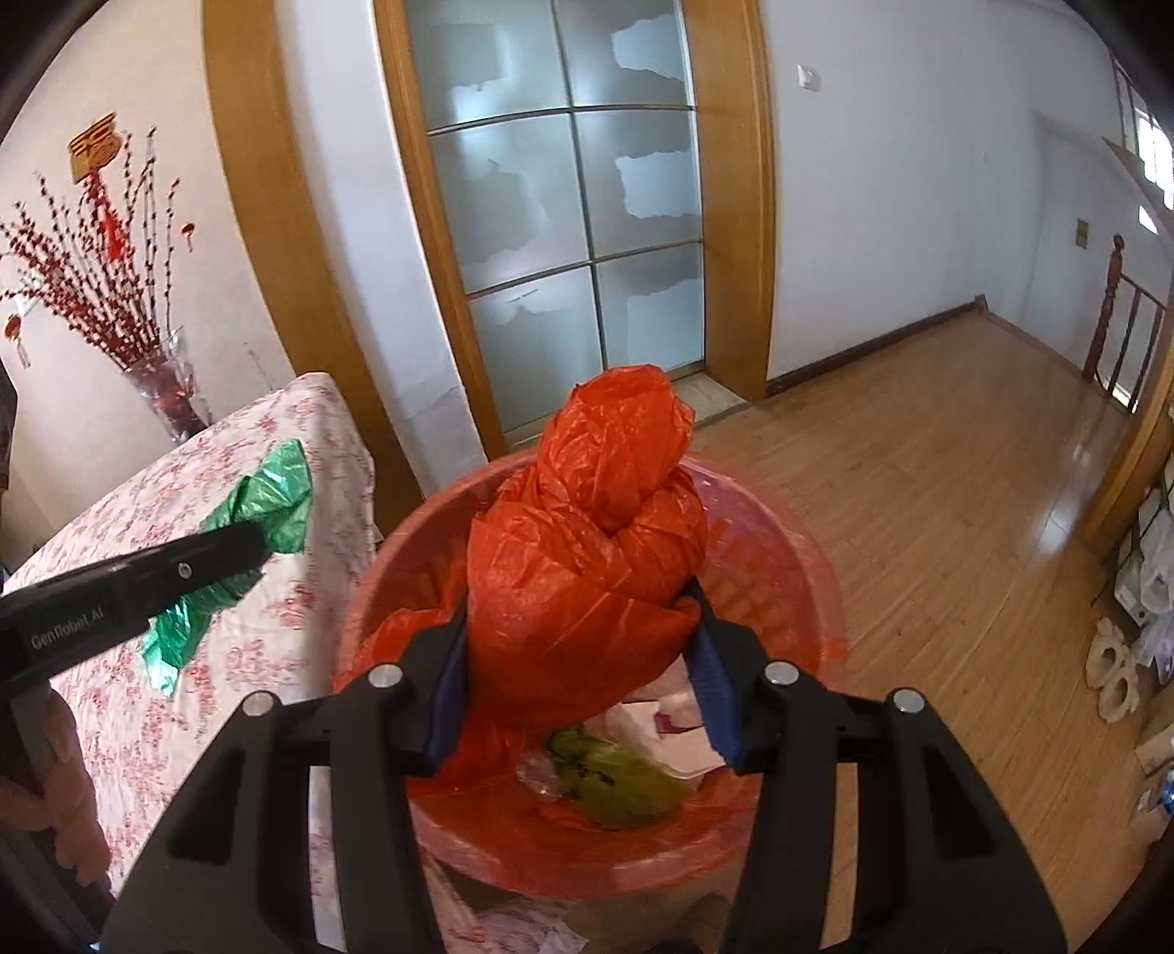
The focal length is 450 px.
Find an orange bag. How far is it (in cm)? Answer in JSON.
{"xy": [585, 551], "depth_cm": 9.5}
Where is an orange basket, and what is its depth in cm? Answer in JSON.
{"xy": [768, 577], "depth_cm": 26.2}
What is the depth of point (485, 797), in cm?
21.2
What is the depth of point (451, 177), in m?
0.983
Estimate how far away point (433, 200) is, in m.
0.762
